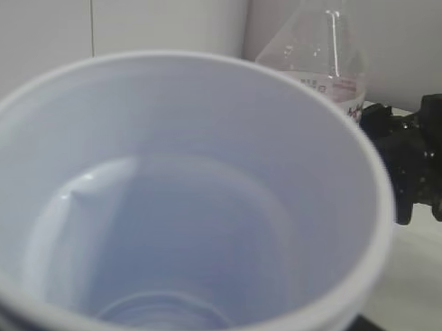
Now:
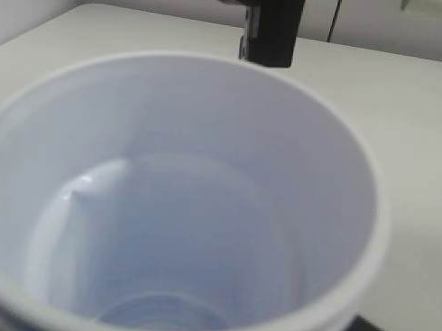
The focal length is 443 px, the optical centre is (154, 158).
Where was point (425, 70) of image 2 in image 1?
out of view
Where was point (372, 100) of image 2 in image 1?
out of view
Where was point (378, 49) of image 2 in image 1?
out of view
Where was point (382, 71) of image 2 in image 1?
out of view
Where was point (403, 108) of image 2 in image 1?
out of view
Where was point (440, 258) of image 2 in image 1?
out of view
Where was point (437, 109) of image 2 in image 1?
out of view
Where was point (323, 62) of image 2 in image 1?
out of view
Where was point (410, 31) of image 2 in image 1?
out of view
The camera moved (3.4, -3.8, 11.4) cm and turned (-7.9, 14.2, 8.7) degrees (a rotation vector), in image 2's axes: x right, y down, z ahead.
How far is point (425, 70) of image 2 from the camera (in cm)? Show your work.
Match in image 1: out of view, so can't triangulate
Depth by eye ≈ 54.0 cm
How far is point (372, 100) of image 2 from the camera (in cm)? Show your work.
Match in image 1: out of view, so can't triangulate
Depth by eye ≈ 46.6 cm
